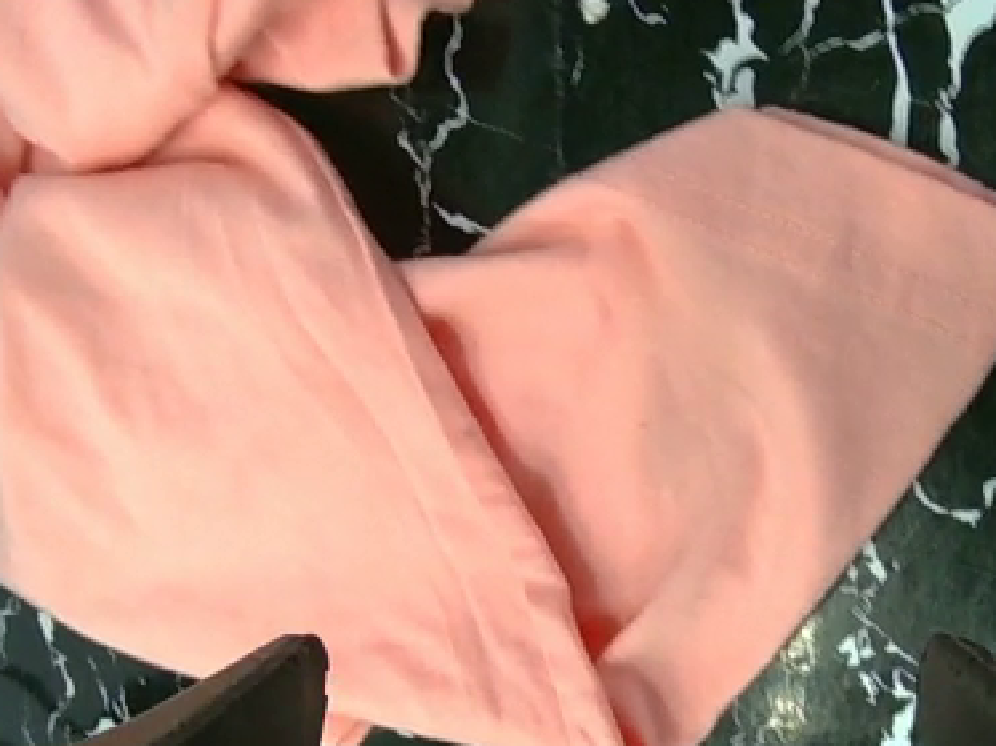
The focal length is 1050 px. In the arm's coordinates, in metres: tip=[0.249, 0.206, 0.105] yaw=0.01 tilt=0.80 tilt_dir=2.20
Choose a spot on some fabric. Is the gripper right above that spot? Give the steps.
Fabric: pixel (552, 472)
Spot straight below the gripper: (829, 534)
Offset right in the picture ≈ -0.070 m
Offset up in the picture ≈ 0.007 m
Picture right, in the arm's axes = (cos(yaw), sin(yaw)) = (cos(0.01), sin(0.01)) = (1.000, 0.010)
Picture up, in the arm's axes = (-sin(yaw), cos(yaw)) = (-0.010, 1.000)
Move = offset right × picture right + offset up × picture up = -0.070 × (1.000, 0.010) + 0.007 × (-0.010, 1.000) = (-0.070, 0.006) m
Goal = tip + move = (0.249, 0.206) + (-0.070, 0.006) = (0.179, 0.212) m
Distance to move = √((-0.070)² + 0.006²) = 0.070 m
Lined up (within 0.02 m)? 0.070 ≥ 0.02, so no
